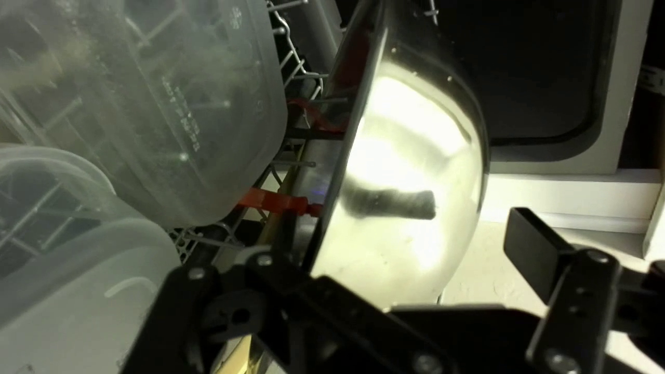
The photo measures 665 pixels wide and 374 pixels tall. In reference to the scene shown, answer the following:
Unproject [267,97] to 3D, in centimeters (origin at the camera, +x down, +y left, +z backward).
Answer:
(-6.2, 4.7, -26.4)

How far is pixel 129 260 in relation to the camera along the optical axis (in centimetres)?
15.2

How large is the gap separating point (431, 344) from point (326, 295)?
0.091ft

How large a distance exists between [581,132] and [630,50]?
0.095 metres

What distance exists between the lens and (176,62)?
0.649 ft

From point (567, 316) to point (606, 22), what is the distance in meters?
0.342

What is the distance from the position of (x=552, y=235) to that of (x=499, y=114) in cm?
32.1

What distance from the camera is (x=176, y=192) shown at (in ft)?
0.698

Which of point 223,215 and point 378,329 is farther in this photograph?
point 223,215

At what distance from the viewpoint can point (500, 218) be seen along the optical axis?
0.502 metres

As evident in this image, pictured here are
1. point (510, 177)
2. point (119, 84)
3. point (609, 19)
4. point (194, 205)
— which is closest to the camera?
point (119, 84)

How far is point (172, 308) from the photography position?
0.093 m

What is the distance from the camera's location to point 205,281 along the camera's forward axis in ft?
0.339

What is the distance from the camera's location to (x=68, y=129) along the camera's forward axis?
0.165 m

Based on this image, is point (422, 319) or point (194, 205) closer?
point (422, 319)

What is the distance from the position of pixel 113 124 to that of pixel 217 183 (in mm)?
78

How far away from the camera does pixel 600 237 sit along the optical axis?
17.62 inches

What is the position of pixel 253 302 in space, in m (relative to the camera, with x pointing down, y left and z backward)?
(0.034, 0.024, -0.114)

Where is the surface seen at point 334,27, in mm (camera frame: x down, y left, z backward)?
(-157, 0, -372)

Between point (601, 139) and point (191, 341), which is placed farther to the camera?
point (601, 139)

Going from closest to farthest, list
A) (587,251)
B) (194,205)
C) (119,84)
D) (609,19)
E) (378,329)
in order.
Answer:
1. (378,329)
2. (587,251)
3. (119,84)
4. (194,205)
5. (609,19)

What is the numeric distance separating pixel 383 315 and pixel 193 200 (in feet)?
0.565

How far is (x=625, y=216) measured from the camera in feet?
1.397
